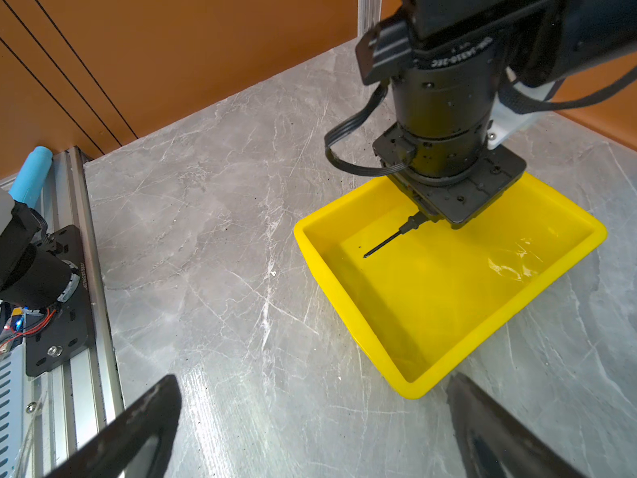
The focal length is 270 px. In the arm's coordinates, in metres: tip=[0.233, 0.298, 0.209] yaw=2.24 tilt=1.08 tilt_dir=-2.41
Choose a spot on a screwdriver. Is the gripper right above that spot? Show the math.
Screwdriver: at (415, 225)
Where the gripper would land: (334, 418)
Gap right in the picture: about 0.093 m
Gap up in the picture: about 0.151 m
Picture right, in the arm's axes = (cos(yaw), sin(yaw)) = (cos(2.24), sin(2.24)) = (-0.620, 0.784)
Picture up, in the arm's axes = (-sin(yaw), cos(yaw)) = (-0.784, -0.620)
Move = gap right * picture right + gap up * picture up = 0.093 * (-0.620, 0.784) + 0.151 * (-0.784, -0.620) = (-0.176, -0.021) m
New position = tip + move = (0.233, 0.298) + (-0.176, -0.021) = (0.057, 0.277) m
Distance to move = sqrt((-0.176)^2 + (-0.021)^2) = 0.177 m
Lined up (within 0.02 m)? 0.177 >= 0.02, so no
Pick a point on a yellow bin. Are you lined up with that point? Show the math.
Yellow bin: at (423, 300)
Where the gripper would land: (334, 418)
Gap right in the picture: about 0.103 m
Gap up in the picture: about 0.102 m
Picture right, in the arm's axes = (cos(yaw), sin(yaw)) = (cos(2.24), sin(2.24)) = (-0.620, 0.784)
Picture up, in the arm's axes = (-sin(yaw), cos(yaw)) = (-0.784, -0.620)
Move = gap right * picture right + gap up * picture up = 0.103 * (-0.620, 0.784) + 0.102 * (-0.784, -0.620) = (-0.144, 0.018) m
New position = tip + move = (0.233, 0.298) + (-0.144, 0.018) = (0.089, 0.316) m
Distance to move = sqrt((-0.144)^2 + 0.018^2) = 0.145 m
Lined up (within 0.02 m)? 0.145 >= 0.02, so no
